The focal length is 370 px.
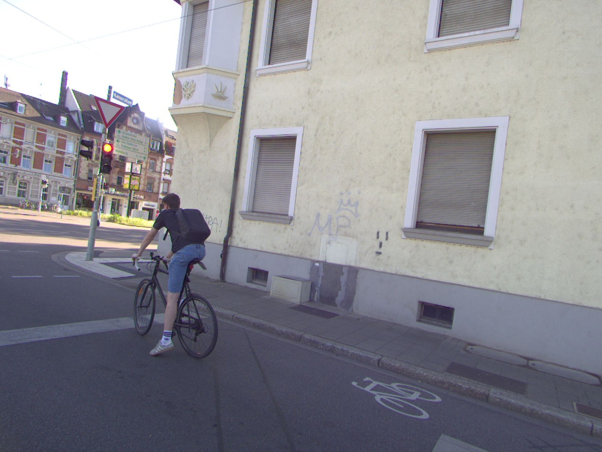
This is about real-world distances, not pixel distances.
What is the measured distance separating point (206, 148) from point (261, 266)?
3525 millimetres

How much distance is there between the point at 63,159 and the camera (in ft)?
178

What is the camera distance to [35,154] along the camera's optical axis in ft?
169

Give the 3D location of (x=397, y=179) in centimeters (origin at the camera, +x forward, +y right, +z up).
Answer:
(691, 181, 84)

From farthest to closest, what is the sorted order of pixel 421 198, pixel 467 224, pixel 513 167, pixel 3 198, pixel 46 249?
pixel 3 198 → pixel 46 249 → pixel 421 198 → pixel 467 224 → pixel 513 167

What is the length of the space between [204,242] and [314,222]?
12.8ft

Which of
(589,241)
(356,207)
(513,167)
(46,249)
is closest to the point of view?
(589,241)

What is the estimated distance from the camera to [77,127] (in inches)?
2217

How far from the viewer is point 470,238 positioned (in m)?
6.02

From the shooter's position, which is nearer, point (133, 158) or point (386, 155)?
point (386, 155)

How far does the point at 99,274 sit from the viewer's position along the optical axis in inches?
345

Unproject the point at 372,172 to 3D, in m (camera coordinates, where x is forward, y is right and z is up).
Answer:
(7.19, 1.40, 1.00)

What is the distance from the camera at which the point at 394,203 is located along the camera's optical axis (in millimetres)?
6925

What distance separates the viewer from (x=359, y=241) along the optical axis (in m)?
7.27

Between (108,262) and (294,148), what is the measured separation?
240 inches

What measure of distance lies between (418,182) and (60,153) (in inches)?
2368

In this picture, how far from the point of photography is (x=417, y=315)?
6461 mm

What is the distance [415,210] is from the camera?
22.0 feet

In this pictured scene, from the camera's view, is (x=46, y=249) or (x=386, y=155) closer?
(x=386, y=155)

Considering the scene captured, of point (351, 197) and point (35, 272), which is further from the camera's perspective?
point (35, 272)

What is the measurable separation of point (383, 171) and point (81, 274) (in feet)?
23.1

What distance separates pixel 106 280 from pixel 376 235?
587 centimetres

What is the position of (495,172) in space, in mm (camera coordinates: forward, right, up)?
(6001, 3202, 844)
